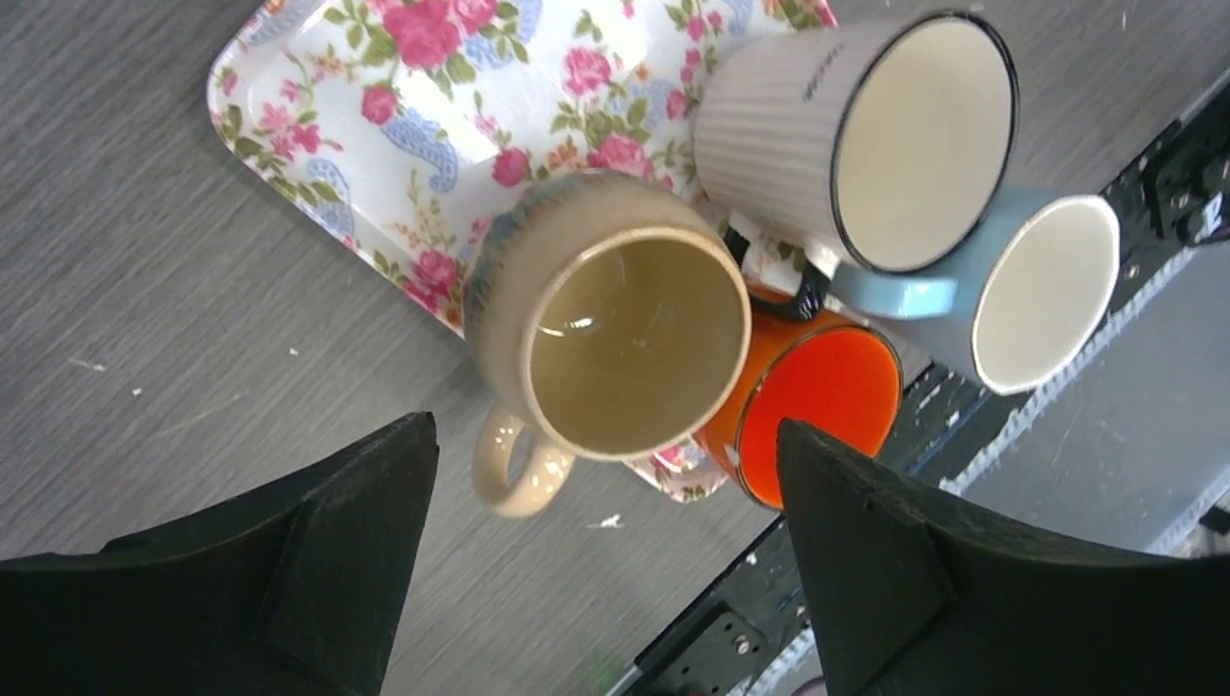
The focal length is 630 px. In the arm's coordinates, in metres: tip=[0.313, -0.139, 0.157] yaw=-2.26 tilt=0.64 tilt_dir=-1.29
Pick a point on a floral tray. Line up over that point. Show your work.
Floral tray: pixel (363, 102)
Spot straight below the gripper: (544, 358)
Error right in the picture ≈ -0.039 m
Error up in the picture ≈ 0.076 m
Picture right, in the arm's axes = (cos(yaw), sin(yaw)) = (cos(-2.26), sin(-2.26)) = (-0.636, -0.772)
Picture up, in the arm's axes = (-sin(yaw), cos(yaw)) = (0.772, -0.636)
Move = error right × picture right + error up × picture up = -0.039 × (-0.636, -0.772) + 0.076 × (0.772, -0.636) = (0.083, -0.018) m
Target = tip + move = (0.313, -0.139) + (0.083, -0.018) = (0.396, -0.157) m
Distance to move = √(0.083² + (-0.018)²) = 0.085 m
Lined up before moving (within 0.02 m)? 0.085 ≥ 0.02, so no
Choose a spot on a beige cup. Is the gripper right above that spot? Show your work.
Beige cup: pixel (609, 341)
Spot straight below the gripper: (544, 358)
Error right in the picture ≈ 0.048 m
Error up in the picture ≈ -0.021 m (as if seen from straight overhead; perspective puts the point's pixel above the landing spot)
Picture right, in the arm's axes = (cos(yaw), sin(yaw)) = (cos(-2.26), sin(-2.26)) = (-0.636, -0.772)
Picture up, in the arm's axes = (-sin(yaw), cos(yaw)) = (0.772, -0.636)
Move = error right × picture right + error up × picture up = 0.048 × (-0.636, -0.772) + (-0.021) × (0.772, -0.636) = (-0.047, -0.024) m
Target = tip + move = (0.313, -0.139) + (-0.047, -0.024) = (0.266, -0.163) m
Distance to move = √((-0.047)² + (-0.024)²) = 0.053 m
Lined up (within 0.02 m)? 0.053 ≥ 0.02, so no
